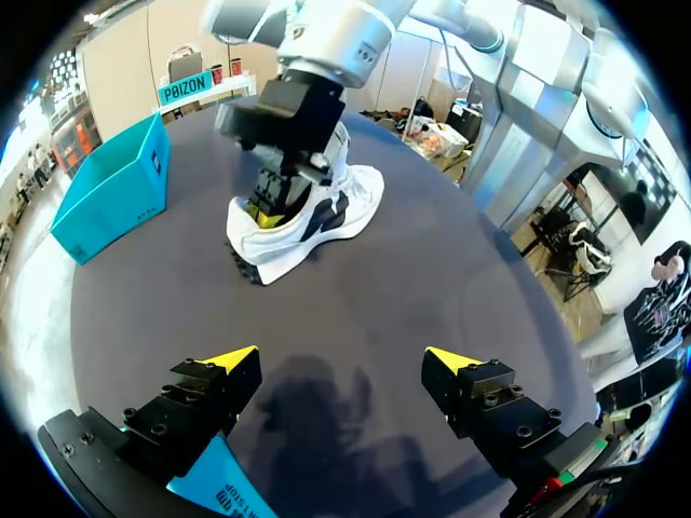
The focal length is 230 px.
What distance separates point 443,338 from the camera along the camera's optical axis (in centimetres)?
29.7

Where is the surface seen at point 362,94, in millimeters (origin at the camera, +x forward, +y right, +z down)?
(2040, 209, -1912)

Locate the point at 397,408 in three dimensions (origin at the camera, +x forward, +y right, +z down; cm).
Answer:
(24.1, 6.8, 18.2)

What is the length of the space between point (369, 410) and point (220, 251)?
0.319 meters

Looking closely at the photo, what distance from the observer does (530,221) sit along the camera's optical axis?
1746mm

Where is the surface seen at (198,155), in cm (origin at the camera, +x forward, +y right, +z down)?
(47.4, -39.3, -29.4)

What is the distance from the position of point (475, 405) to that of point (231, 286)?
12.74 inches

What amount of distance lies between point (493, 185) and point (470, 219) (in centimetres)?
35.8

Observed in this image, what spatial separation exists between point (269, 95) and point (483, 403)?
0.854 ft

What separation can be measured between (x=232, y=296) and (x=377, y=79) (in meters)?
2.716

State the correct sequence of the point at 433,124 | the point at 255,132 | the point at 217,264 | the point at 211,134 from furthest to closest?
the point at 433,124 > the point at 211,134 > the point at 217,264 > the point at 255,132

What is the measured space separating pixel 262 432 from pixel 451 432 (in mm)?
246

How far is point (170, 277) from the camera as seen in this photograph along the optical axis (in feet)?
0.965

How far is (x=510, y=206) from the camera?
0.652 metres

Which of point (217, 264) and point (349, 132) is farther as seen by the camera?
point (349, 132)

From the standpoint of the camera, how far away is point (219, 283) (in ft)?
0.995

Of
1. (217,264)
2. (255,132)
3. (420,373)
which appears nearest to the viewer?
(255,132)

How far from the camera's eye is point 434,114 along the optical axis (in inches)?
92.99

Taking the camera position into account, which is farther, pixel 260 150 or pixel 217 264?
pixel 217 264

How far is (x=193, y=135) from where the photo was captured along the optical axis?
0.540m

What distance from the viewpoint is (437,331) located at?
301 mm

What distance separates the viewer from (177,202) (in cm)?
38.1

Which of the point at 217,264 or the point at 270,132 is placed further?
the point at 217,264
